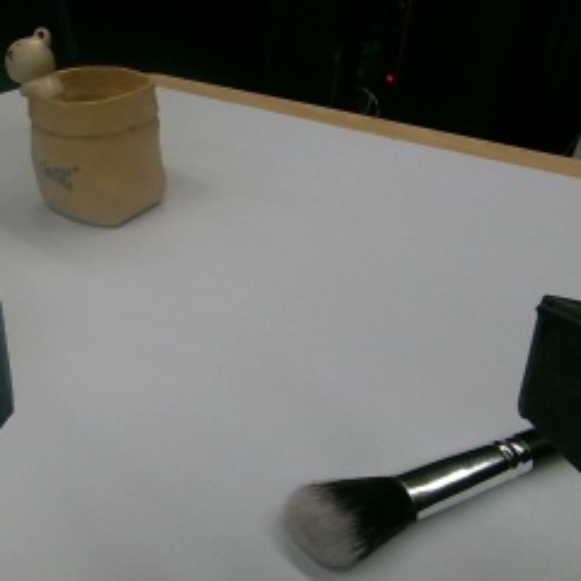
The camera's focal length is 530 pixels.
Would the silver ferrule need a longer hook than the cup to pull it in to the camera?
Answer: no
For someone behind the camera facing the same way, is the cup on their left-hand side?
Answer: yes
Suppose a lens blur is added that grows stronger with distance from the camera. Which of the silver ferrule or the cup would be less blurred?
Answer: the silver ferrule
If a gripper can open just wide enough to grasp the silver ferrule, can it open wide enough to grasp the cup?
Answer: no
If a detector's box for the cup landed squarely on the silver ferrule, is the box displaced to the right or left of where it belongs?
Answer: right
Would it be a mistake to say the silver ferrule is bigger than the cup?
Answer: yes
